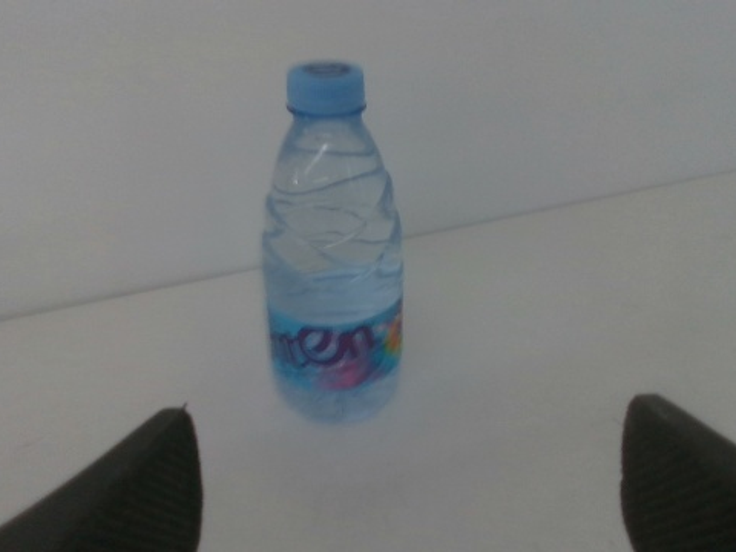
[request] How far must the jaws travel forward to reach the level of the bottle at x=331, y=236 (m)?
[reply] 0.176 meters
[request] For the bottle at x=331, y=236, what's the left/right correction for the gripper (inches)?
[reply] left 1.0 inches
